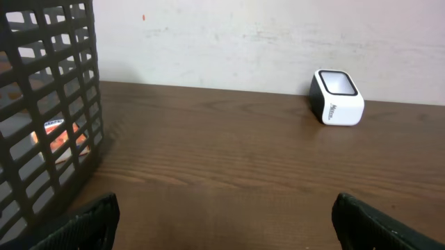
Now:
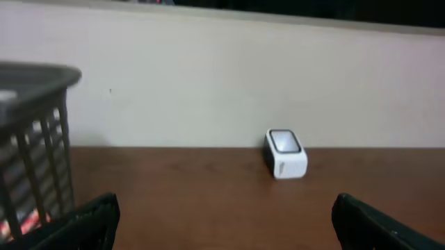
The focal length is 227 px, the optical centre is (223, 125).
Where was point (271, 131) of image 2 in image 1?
[321, 72]
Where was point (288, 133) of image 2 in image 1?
[342, 75]
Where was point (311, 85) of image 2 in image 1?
[376, 19]
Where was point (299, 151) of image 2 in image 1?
[354, 93]
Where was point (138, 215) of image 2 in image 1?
[169, 144]
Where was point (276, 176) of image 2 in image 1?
[324, 121]
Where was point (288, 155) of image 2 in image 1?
[342, 97]
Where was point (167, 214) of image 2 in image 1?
[201, 145]
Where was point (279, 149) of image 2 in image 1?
[331, 91]
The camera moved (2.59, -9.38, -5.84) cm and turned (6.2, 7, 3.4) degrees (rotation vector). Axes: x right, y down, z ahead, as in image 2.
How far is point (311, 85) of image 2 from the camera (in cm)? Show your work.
Same point in image 1: (376, 19)
Lens distortion: small
Corrected for the turn = (376, 19) rotated by (-6.2, -7, -3.4) degrees = (328, 46)
Disparity in y = 46 - 85 = -39 px
Pixels from centre = 46 - 125 = -79 px
Depth = (focal length * move down - pixels from centre * move ahead) / disparity = (227 * (-9.38) - (-79) * (-5.84)) / (-39) = (-2129.26 - 461.36) / (-39) = -2590.62 / (-39) = 66.4 cm
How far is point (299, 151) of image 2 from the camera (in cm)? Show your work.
Same point in image 1: (354, 93)
Lens distortion: small
Corrected for the turn = (354, 93) rotated by (-6.2, -7, -3.4) degrees = (317, 113)
Disparity in y = 113 - 151 = -38 px
Pixels from centre = 113 - 125 = -12 px
Depth = (focal length * move down - pixels from centre * move ahead) / disparity = (227 * (-9.38) - (-12) * (-5.84)) / (-38) = (-2129.26 - 70.08) / (-38) = -2199.34 / (-38) = 57.9 cm
